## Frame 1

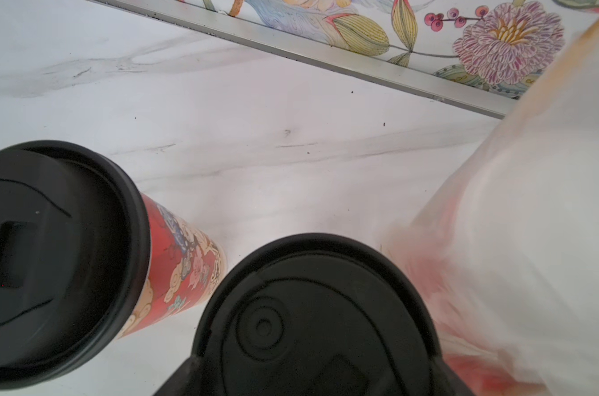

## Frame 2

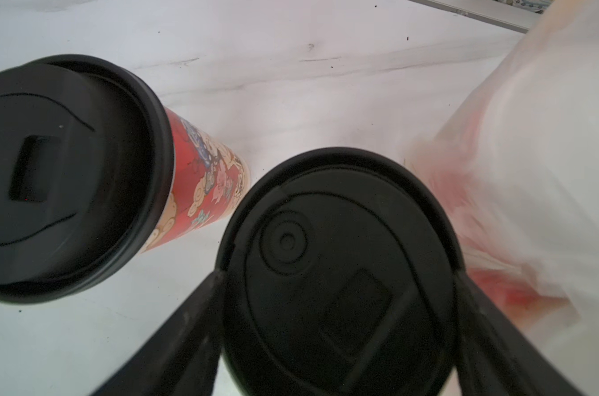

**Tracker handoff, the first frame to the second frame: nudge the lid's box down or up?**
up

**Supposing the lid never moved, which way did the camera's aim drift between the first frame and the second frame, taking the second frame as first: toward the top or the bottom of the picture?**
the top

